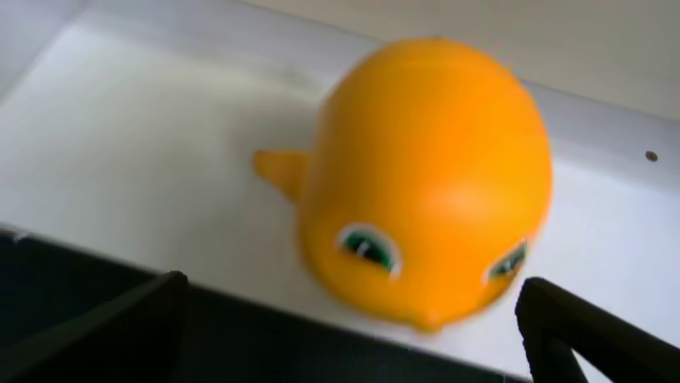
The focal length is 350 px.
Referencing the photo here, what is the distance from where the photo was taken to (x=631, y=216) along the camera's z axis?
0.689ft

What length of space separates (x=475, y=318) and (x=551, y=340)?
0.328 feet

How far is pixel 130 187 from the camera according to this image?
19.4 centimetres

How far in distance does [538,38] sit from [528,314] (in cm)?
20.0

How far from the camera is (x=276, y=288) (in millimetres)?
176

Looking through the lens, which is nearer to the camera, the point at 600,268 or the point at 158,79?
the point at 600,268

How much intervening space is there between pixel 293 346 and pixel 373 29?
21.5cm

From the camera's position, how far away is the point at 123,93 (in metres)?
0.219

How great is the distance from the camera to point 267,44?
24.4 cm

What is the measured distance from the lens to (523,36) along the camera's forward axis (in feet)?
0.725

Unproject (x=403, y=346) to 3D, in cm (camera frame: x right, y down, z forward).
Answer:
(3.5, 7.6, 17.0)

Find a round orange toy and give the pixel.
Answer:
(426, 182)

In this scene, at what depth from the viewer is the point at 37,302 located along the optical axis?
0.568ft

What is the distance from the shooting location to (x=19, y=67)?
0.219m

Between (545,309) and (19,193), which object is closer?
(545,309)

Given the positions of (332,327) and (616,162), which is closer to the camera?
(332,327)

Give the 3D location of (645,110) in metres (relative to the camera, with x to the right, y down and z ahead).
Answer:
(0.223, -0.058, 0.243)

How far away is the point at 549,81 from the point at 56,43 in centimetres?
34.4
